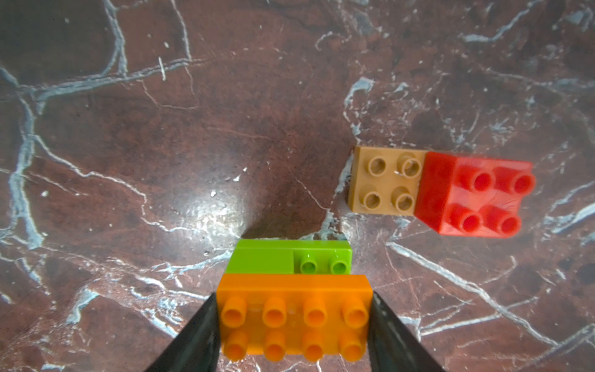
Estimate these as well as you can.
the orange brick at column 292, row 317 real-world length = 5.8 cm
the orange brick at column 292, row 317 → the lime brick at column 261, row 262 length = 2.5 cm
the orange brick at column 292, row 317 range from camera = 8.4 cm
